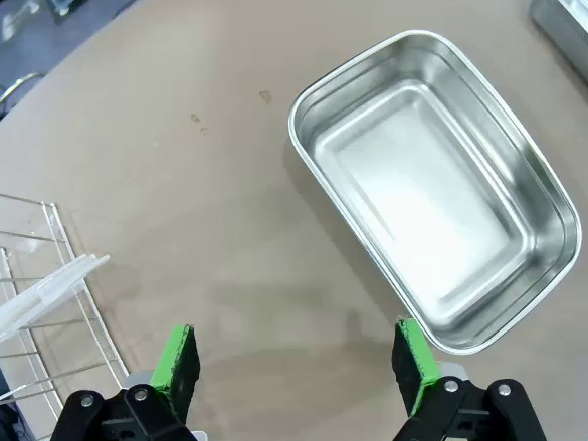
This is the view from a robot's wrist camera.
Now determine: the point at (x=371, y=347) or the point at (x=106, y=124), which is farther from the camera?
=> The point at (x=106, y=124)
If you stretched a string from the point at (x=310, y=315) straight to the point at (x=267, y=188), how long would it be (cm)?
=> 9.5 centimetres
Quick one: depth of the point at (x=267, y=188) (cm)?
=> 26.0 centimetres
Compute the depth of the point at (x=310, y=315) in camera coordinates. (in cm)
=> 24.4 centimetres
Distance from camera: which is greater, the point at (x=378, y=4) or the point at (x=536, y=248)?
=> The point at (x=378, y=4)
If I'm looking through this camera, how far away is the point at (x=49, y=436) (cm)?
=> 25.0 centimetres
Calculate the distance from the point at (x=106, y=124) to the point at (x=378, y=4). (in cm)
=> 26.0 centimetres
